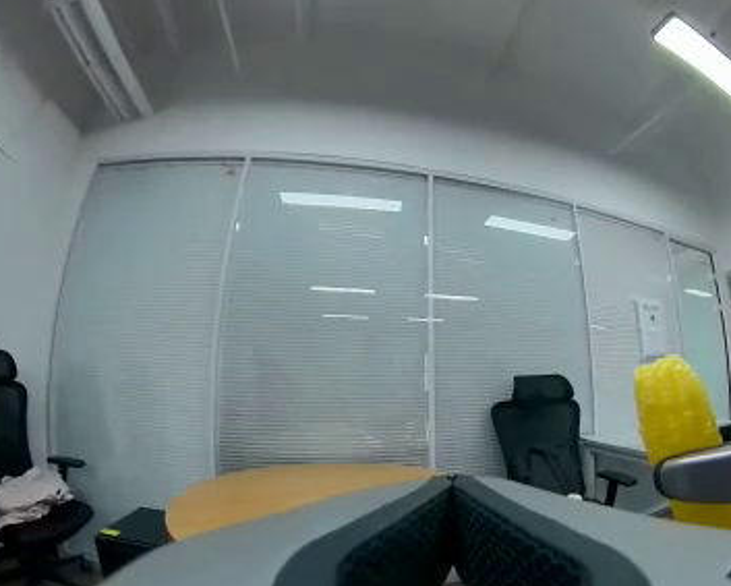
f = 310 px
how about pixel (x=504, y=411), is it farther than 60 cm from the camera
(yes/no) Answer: yes
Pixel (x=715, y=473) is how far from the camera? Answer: around 8 cm
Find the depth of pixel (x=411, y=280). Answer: around 168 cm
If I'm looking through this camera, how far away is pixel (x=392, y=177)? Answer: around 185 cm
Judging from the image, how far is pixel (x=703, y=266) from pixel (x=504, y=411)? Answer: around 271 cm
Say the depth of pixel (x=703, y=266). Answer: around 191 cm
